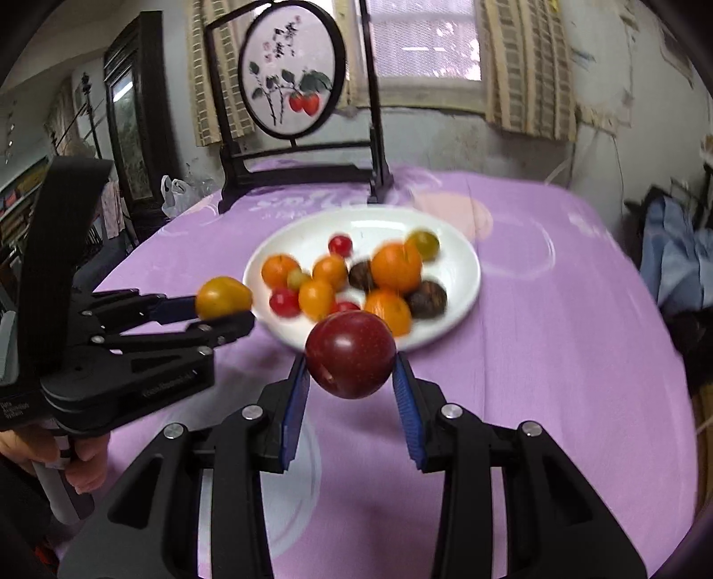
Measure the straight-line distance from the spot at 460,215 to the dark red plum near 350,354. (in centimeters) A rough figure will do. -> 35 cm
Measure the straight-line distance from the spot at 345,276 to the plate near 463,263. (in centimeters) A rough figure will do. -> 13 cm
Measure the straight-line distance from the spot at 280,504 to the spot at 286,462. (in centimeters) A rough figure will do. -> 13 cm
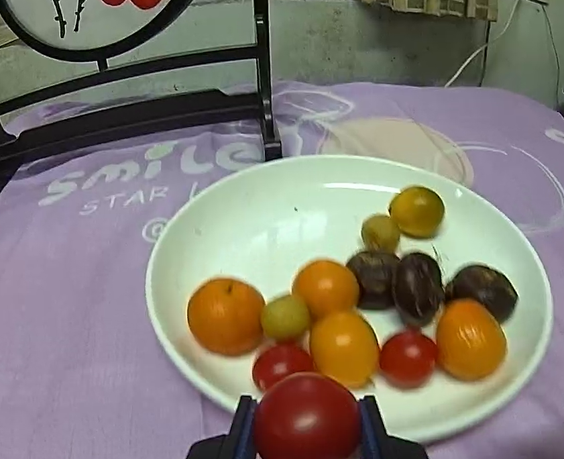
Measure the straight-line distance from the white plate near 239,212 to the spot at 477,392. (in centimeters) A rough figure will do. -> 22 cm
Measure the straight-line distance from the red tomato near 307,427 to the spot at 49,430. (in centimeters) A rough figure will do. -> 18 cm
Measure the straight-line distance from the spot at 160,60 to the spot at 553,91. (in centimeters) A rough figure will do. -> 123 cm
